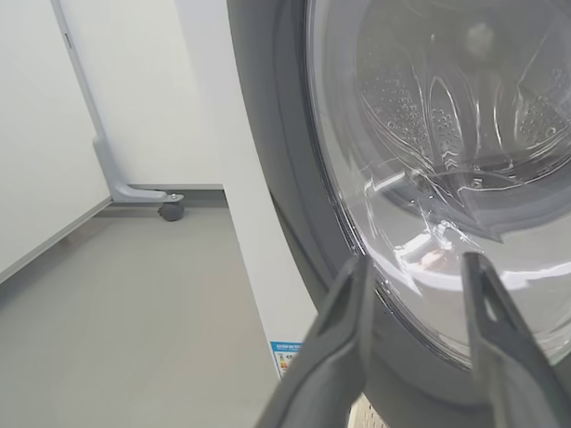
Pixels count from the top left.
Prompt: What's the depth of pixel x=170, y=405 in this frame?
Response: I'd estimate 739 millimetres.

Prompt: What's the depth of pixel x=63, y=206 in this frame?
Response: I'd estimate 1215 millimetres.

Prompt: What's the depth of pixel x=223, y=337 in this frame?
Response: I'd estimate 854 millimetres.

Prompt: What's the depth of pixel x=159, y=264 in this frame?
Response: I'd estimate 1121 millimetres.

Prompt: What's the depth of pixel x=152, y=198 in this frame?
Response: I'd estimate 1353 millimetres.

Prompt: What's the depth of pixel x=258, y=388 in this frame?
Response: I'd estimate 729 millimetres.

